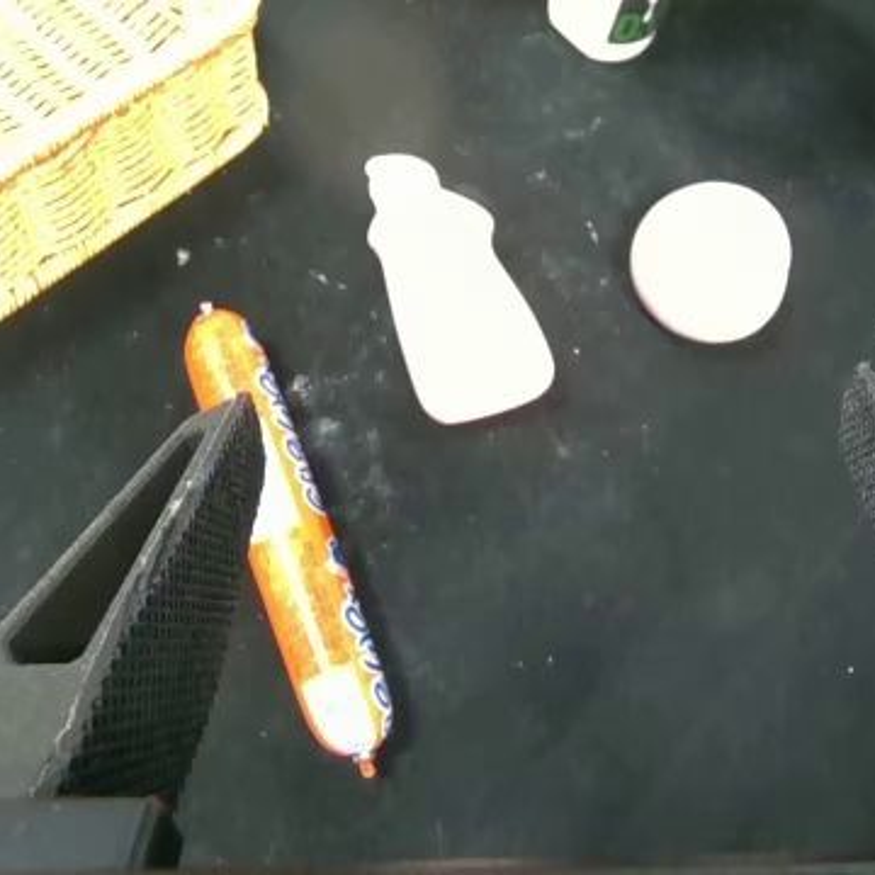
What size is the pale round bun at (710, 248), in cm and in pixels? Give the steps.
Actual span ≈ 6.7 cm
Opposite edges: (710, 183), (710, 341)
Apparent span = 341 − 183 = 158 px
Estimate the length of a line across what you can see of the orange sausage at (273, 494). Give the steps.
Actual span ≈ 17.6 cm
Opposite edges: (206, 303), (371, 773)
Apparent span = √((371 − 206)² + (773 − 303)²) = 498 px
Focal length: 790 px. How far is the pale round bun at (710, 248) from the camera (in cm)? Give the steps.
Distance from the camera = focal length × actual span ÷ apparent span = 790 × 6.7 ÷ 158 = 33.5 cm
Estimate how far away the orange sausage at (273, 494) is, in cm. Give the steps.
Distance from the camera = focal length × actual span ÷ apparent span = 790 × 17.6 ÷ 498 = 27.9 cm
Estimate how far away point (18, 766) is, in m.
0.063
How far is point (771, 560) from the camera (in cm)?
31.4
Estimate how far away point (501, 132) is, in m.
0.370
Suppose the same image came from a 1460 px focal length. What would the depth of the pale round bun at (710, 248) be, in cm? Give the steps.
Distance from the camera = focal length × actual span ÷ apparent span = 1460 × 6.7 ÷ 158 = 61.9 cm
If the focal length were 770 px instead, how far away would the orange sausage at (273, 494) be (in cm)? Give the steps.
Distance from the camera = focal length × actual span ÷ apparent span = 770 × 17.6 ÷ 498 = 27.2 cm
